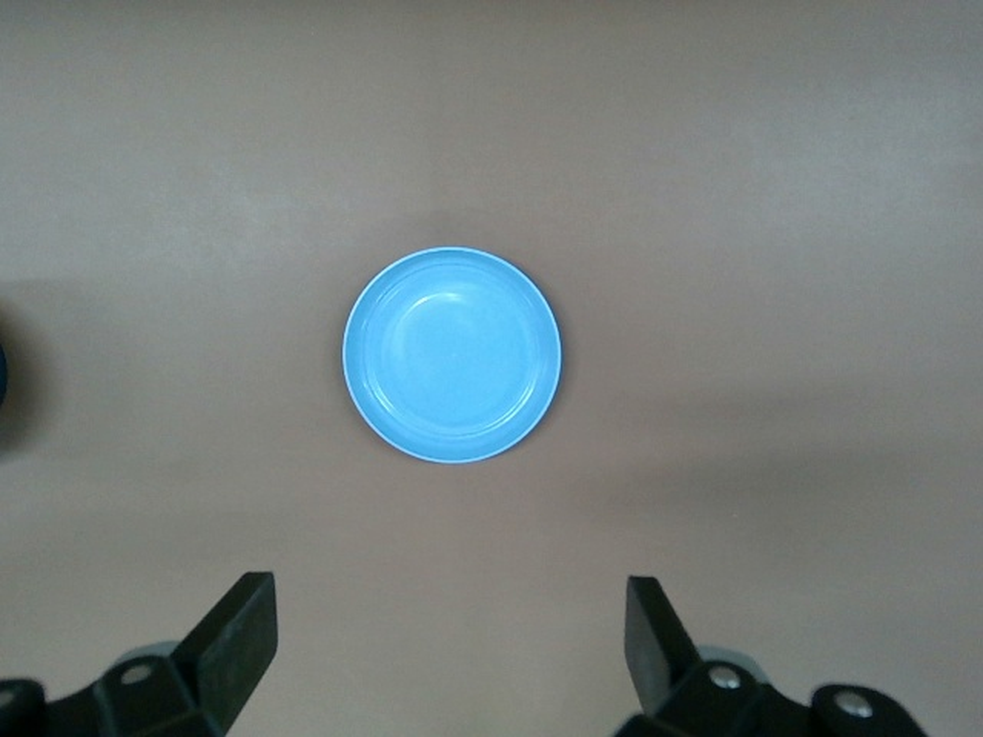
Determine the left-right offset of the blue plate at (452,360) from the fingertips.
[A] right: 2.6cm
[B] left: 2.6cm
-> B
How much more must the gripper move forward for its fingers to be level with the blue plate at (452,360)?
[A] 18.5cm
[B] 27.3cm
[C] 40.2cm
-> C
